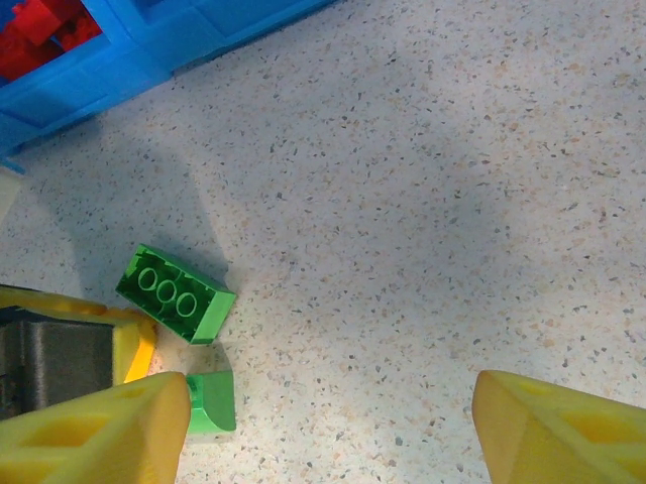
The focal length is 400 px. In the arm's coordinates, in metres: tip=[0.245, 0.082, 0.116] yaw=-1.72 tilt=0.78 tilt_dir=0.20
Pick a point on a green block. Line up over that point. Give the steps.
Green block: at (187, 301)
Going straight down, the gripper lands at: (400, 372)
Error right in the picture ≈ -0.113 m
Error up in the picture ≈ 0.037 m
Picture right, in the arm's axes = (cos(yaw), sin(yaw)) = (cos(-1.72), sin(-1.72)) = (-0.149, -0.989)
Picture up, in the arm's axes = (-sin(yaw), cos(yaw)) = (0.989, -0.149)
Move = error right × picture right + error up × picture up = -0.113 × (-0.149, -0.989) + 0.037 × (0.989, -0.149) = (0.053, 0.106) m
Goal = tip + move = (0.245, 0.082) + (0.053, 0.106) = (0.298, 0.188) m
Length of the move = √(0.053² + 0.106²) = 0.119 m
Lined up before moving (within 0.02 m)? 0.119 ≥ 0.02, so no
